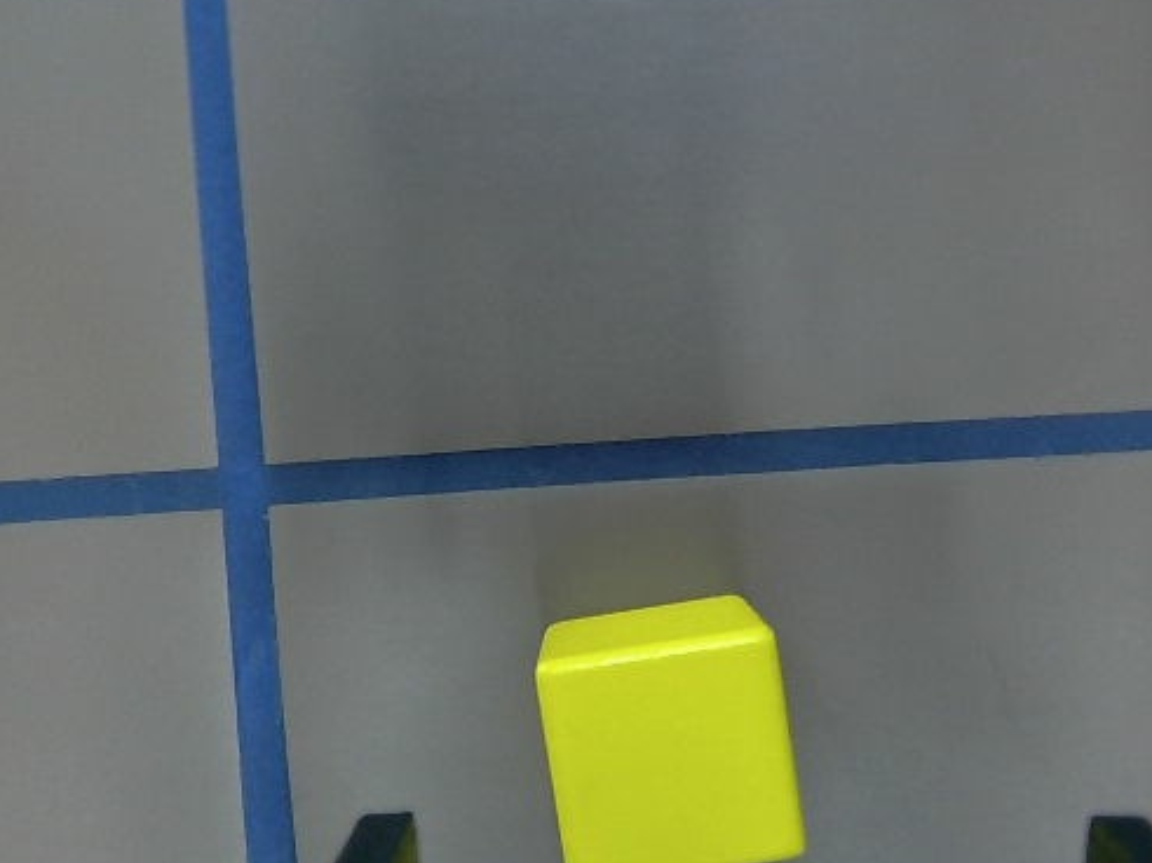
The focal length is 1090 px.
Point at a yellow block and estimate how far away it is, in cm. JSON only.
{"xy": [665, 711], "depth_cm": 22.1}
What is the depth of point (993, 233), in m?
0.27
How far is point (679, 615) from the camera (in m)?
0.25
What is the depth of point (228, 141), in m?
0.26
